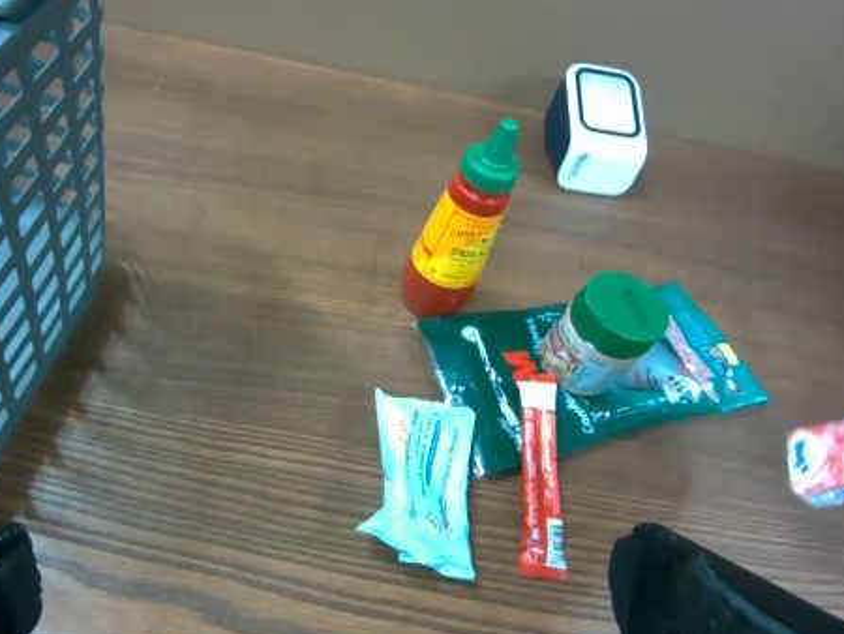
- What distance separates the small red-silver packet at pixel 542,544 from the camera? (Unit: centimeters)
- 41.7 cm
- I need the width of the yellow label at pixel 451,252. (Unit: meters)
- 0.054 m
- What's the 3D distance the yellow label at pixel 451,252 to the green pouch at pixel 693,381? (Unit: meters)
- 0.246 m
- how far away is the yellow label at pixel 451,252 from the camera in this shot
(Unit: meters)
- 0.468 m
